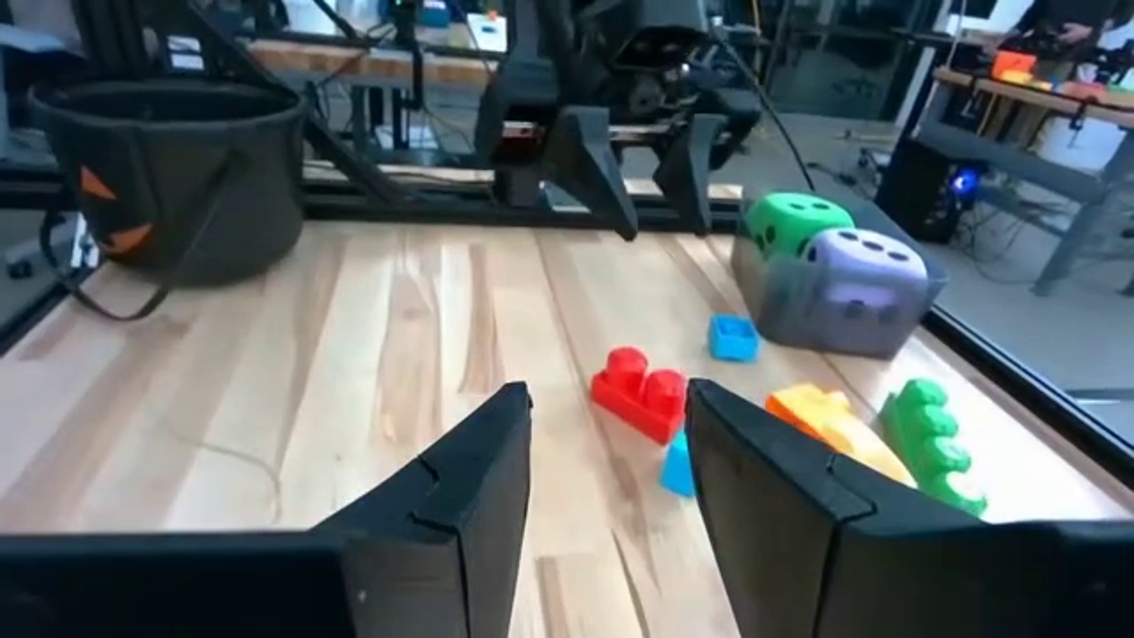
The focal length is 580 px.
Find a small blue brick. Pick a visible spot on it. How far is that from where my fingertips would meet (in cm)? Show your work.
Where the fingertips would meet: pixel (619, 411), depth ≈ 10.9 cm
Small blue brick: pixel (734, 339), depth ≈ 45.5 cm
Ahead = object depth − fingertip depth = 45.5 − 10.9 = 34.6 cm
Right of the fingertips ≈ 12.5 cm
Down from the fingertips ≈ 0.2 cm
Distance = √(ahead² + right² + down²) = √(34.6² + 12.5² + 0.2²) = 36.8 cm
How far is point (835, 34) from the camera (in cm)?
472.8
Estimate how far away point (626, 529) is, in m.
0.313
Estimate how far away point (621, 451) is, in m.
0.362
